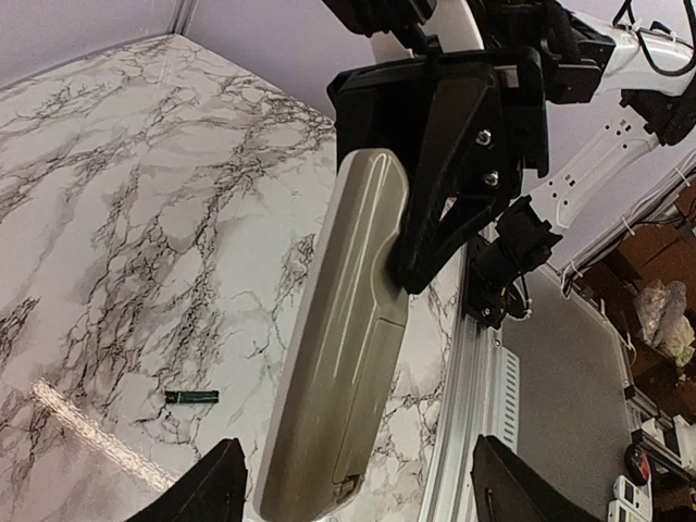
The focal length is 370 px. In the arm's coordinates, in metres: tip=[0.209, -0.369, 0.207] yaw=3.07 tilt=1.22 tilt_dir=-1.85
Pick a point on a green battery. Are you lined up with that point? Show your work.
Green battery: pixel (172, 397)
Where the gripper would land if lowered straight down: (335, 468)
Gap right in the picture ≈ -0.057 m
Gap up in the picture ≈ 0.070 m
Picture right, in the arm's axes = (cos(yaw), sin(yaw)) = (cos(3.07), sin(3.07)) = (-0.997, 0.072)
Picture up, in the arm's axes = (-sin(yaw), cos(yaw)) = (-0.072, -0.997)
Move = gap right · picture right + gap up · picture up = -0.057 · (-0.997, 0.072) + 0.070 · (-0.072, -0.997) = (0.052, -0.074) m
Goal = tip + move = (0.209, -0.369) + (0.052, -0.074) = (0.261, -0.443) m
Length of the move = √(0.052² + (-0.074)²) = 0.090 m
Lined up (within 0.02 m)? 0.090 ≥ 0.02, so no
